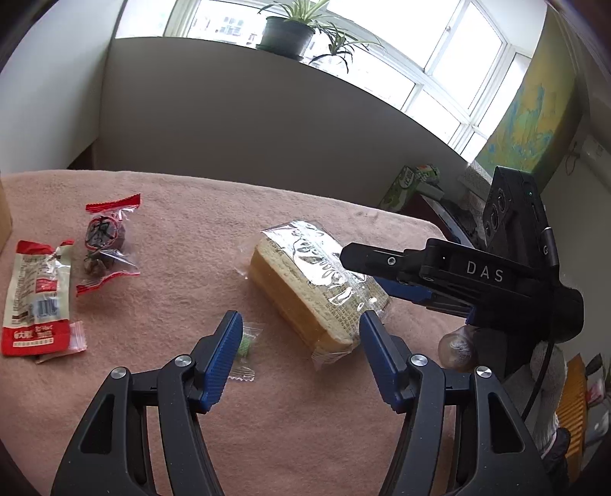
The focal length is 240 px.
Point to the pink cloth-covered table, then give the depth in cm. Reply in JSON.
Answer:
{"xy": [183, 213], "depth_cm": 20.7}

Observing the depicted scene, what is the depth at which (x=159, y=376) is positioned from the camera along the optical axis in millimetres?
63

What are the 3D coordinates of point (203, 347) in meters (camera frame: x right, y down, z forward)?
(-0.040, 0.039, 0.086)

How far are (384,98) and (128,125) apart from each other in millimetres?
1576

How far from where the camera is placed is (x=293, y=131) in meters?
0.660

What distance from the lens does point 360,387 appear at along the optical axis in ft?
0.502

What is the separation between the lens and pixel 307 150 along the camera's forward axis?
2.364 feet

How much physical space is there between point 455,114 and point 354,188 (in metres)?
1.571

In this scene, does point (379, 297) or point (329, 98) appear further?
point (329, 98)

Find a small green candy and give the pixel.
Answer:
(244, 347)

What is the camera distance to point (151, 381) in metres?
0.063

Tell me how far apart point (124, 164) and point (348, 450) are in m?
0.845

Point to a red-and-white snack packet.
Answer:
[36, 301]

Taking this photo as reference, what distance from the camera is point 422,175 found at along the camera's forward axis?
78.7 centimetres

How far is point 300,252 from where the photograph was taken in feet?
0.570

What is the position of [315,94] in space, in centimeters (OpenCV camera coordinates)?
(4.3, -47.2, 58.1)

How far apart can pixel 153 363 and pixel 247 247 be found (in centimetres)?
12.9

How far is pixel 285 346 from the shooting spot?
158 mm

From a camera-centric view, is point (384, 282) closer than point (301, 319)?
No

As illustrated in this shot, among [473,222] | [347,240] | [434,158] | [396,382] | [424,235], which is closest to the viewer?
[396,382]

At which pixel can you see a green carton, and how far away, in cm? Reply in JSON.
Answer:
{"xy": [408, 187], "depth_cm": 84.3}
